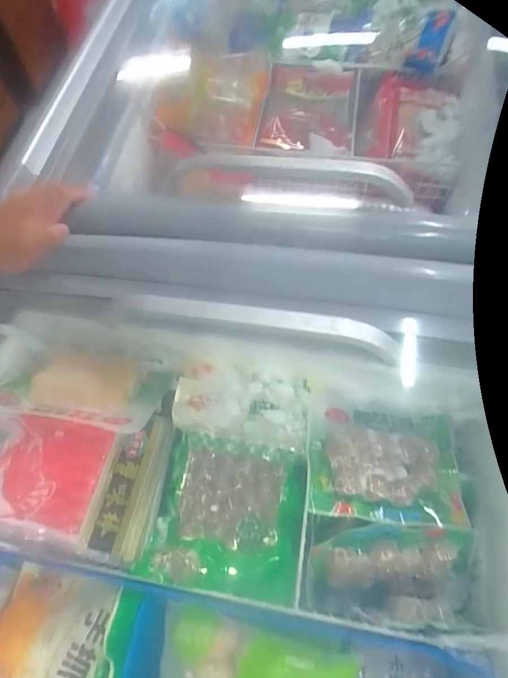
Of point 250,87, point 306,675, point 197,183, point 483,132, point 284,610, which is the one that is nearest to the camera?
point 306,675

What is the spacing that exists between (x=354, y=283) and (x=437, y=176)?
1.853 ft

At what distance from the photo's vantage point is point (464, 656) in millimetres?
459

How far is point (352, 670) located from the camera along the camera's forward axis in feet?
1.442

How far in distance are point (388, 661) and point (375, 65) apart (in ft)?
3.866

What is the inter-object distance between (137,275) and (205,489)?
28.4 cm

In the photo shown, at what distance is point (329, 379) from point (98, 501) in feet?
1.068

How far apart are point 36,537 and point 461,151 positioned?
0.965m

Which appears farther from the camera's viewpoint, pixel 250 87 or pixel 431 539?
pixel 250 87

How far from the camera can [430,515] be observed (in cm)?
49.3

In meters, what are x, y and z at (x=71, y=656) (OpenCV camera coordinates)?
(-0.220, 0.384, 0.501)

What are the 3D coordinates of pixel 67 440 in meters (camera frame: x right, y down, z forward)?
(-0.225, 0.122, 0.500)

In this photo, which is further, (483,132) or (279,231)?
(483,132)

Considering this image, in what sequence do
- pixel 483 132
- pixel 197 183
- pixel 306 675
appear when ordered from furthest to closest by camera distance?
pixel 483 132, pixel 197 183, pixel 306 675

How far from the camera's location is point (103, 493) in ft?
1.577

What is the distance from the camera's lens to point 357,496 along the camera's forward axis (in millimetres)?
506

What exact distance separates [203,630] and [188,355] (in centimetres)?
32.9

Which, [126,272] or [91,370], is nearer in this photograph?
[126,272]

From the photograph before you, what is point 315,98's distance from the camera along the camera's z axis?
94.5cm

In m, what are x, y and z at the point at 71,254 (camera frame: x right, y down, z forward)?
(-0.221, -0.102, 0.502)

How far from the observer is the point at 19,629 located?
0.540 metres

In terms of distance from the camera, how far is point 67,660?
1.631ft

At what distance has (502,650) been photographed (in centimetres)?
41.8
